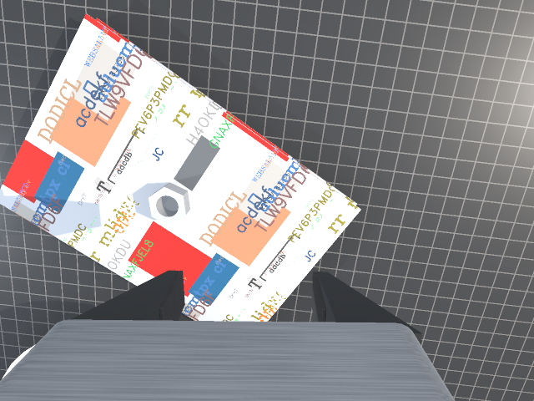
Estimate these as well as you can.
what's the in-plane offset to the book from the tool tip's line
A. 75 mm left and 50 mm up
B. 75 mm left and 50 mm down
C. 75 mm right and 50 mm up
D. 75 mm right and 50 mm down
Answer: A
State the lateral offset of the nut with respect to the gripper tips.
A. 70 mm left
B. 70 mm right
Answer: A
sideways + vertical offset from gripper axis to the surface at (511,155)
A. 192 mm right and 39 mm down
B. 192 mm left and 39 mm up
C. 192 mm right and 39 mm up
D. 192 mm left and 39 mm down
Answer: C
What lateral offset do the fingertips have to make up to be aligned with the surface at (101,233)?
A. 125 mm left
B. 125 mm right
Answer: A
In the wrist image, what vertical offset does the surface at (39,1) have from the end effector's pointing axis?
A. 146 mm up
B. 146 mm down
Answer: A
Distance from the jaw tips to the surface at (101,233) along the approach axis?
A. 124 mm
B. 301 mm
C. 193 mm
Answer: A
Is the book still farther away than 50 mm along the line the tool tip is pointing?
A. No
B. Yes
Answer: B
left or right of the gripper, the surface at (39,1)?
A. right
B. left
Answer: B
